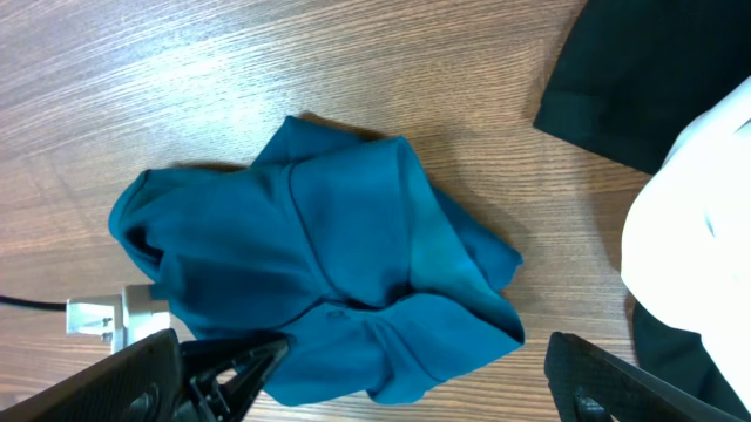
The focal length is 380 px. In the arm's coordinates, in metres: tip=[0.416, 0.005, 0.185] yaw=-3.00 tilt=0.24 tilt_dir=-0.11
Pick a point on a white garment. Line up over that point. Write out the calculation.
White garment: pixel (692, 235)
Where the gripper would land: (436, 163)
Offset right in the image ≈ 0.145 m
Offset up in the image ≈ -0.019 m
Image right, in the arm's axes = (cos(yaw), sin(yaw)) = (cos(-3.00), sin(-3.00)) = (-0.990, -0.141)
Image up, in the arm's axes = (-sin(yaw), cos(yaw)) = (0.141, -0.990)
Move = offset right * image right + offset up * image up = 0.145 * (-0.990, -0.141) + (-0.019) * (0.141, -0.990) = (-0.146, -0.002) m
Target = tip + move = (0.416, 0.005) + (-0.146, -0.002) = (0.270, 0.003) m
Length of the move = sqrt((-0.146)^2 + (-0.002)^2) = 0.146 m
Already lined up (within 0.02 m)? 0.146 >= 0.02, so no
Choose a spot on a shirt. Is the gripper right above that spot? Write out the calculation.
Shirt: pixel (340, 235)
Where the gripper would land: (436, 163)
Offset right in the image ≈ -0.064 m
Offset up in the image ≈ -0.051 m
Image right, in the arm's axes = (cos(yaw), sin(yaw)) = (cos(-3.00), sin(-3.00)) = (-0.990, -0.141)
Image up, in the arm's axes = (-sin(yaw), cos(yaw)) = (0.141, -0.990)
Move = offset right * image right + offset up * image up = -0.064 * (-0.990, -0.141) + (-0.051) * (0.141, -0.990) = (0.056, 0.060) m
Target = tip + move = (0.416, 0.005) + (0.056, 0.060) = (0.472, 0.065) m
Length of the move = sqrt(0.056^2 + 0.060^2) = 0.082 m
Lined up (within 0.02 m)? 0.082 >= 0.02, so no
